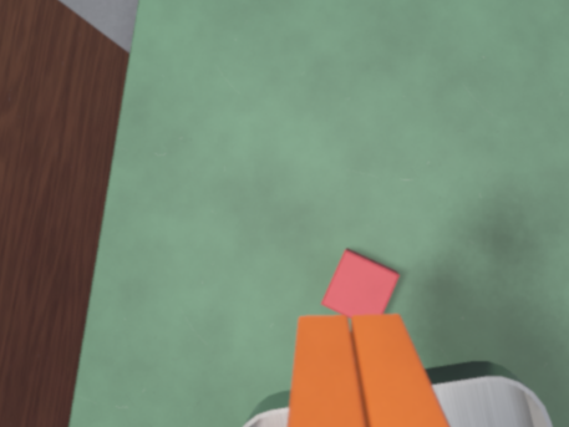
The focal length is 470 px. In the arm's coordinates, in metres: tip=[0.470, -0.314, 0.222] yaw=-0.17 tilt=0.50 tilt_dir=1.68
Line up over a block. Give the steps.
Block: pixel (360, 285)
Spot straight below the gripper: (359, 278)
Gap right in the image ≈ 0.001 m
Gap up in the image ≈ -0.004 m
Image right, in the arm's axes = (cos(yaw), sin(yaw)) = (cos(-0.17), sin(-0.17)) = (0.986, -0.169)
Image up, in the arm's axes = (-sin(yaw), cos(yaw)) = (0.169, 0.986)
Move = gap right * image right + gap up * image up = 0.001 * (0.986, -0.169) + (-0.004) * (0.169, 0.986) = (0.000, -0.004) m
New position = tip + move = (0.470, -0.314) + (0.000, -0.004) = (0.470, -0.318) m
Length of the move = sqrt(0.000^2 + (-0.004)^2) = 0.004 m
Lined up before the move (within 0.02 m)? 0.004 < 0.02, so yes
